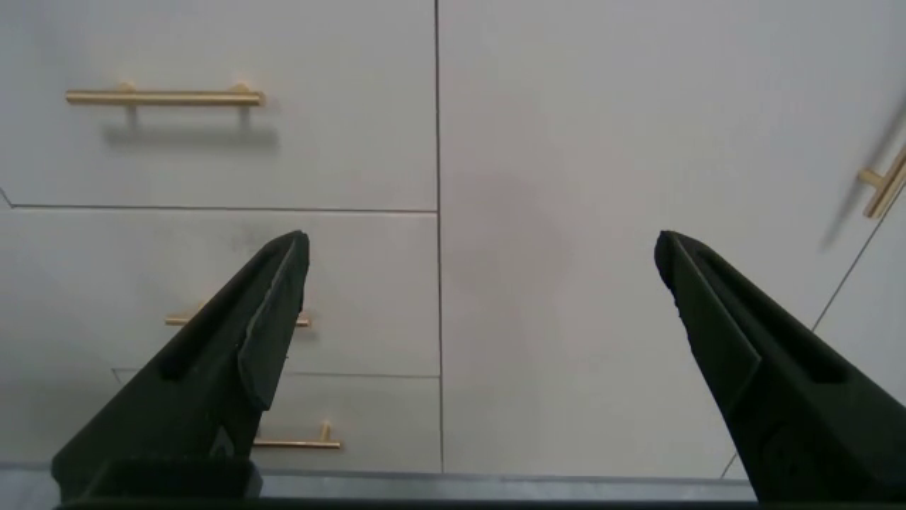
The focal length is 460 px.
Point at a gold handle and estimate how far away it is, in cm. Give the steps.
Pixel: (123, 97)
Endpoints: (65, 95), (264, 95)
Span in pixels = 264 - 65 = 199 px
True span ≈ 14.5 cm
Distance = focal length * true span / span in pixels = 460 * 14.5 / 199 = 33.5 cm
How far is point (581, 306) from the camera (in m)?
0.48
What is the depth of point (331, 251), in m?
0.44
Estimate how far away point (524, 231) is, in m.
0.43
